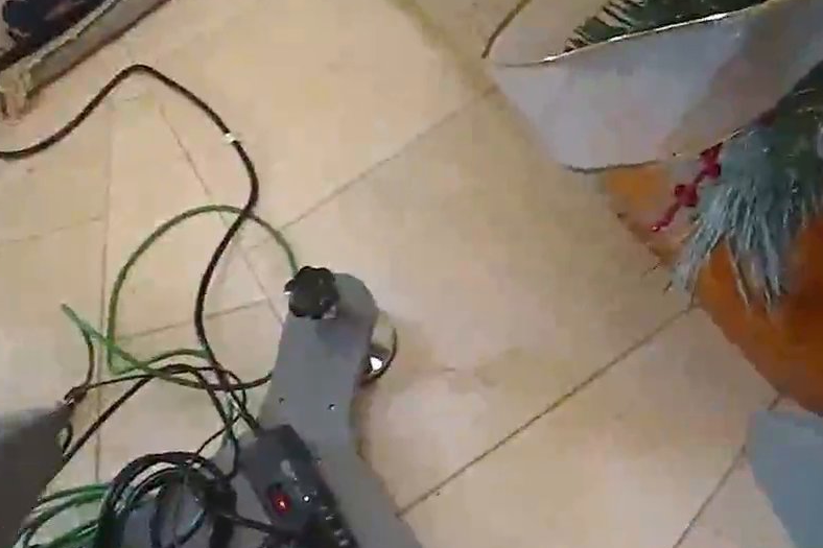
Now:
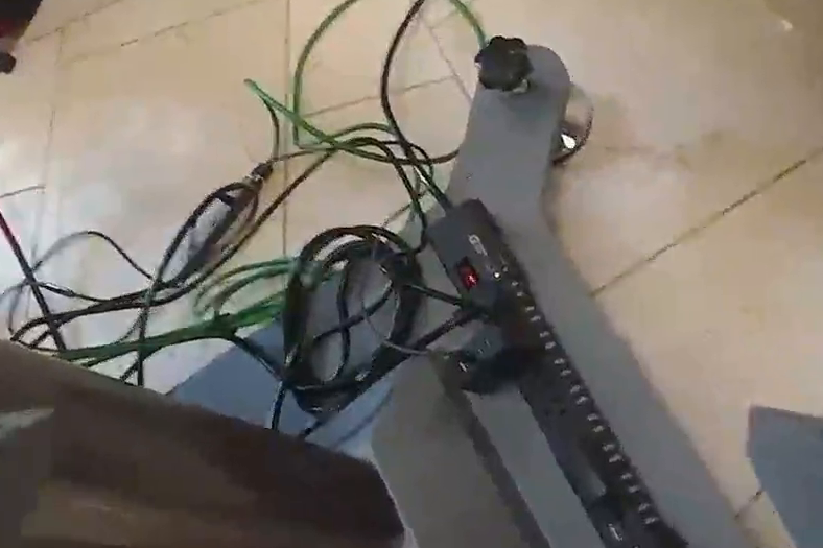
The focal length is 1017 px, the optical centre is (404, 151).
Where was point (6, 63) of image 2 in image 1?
out of view
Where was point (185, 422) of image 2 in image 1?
out of view
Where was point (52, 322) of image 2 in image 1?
out of view
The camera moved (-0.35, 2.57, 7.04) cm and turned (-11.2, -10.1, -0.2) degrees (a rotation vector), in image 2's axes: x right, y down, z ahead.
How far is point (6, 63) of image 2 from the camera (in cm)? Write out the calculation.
Same point in image 1: out of view, so can't triangulate
Depth by eye ≈ 159.8 cm
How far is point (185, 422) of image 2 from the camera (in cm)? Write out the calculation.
Same point in image 1: out of view, so can't triangulate
Depth by eye ≈ 61.9 cm
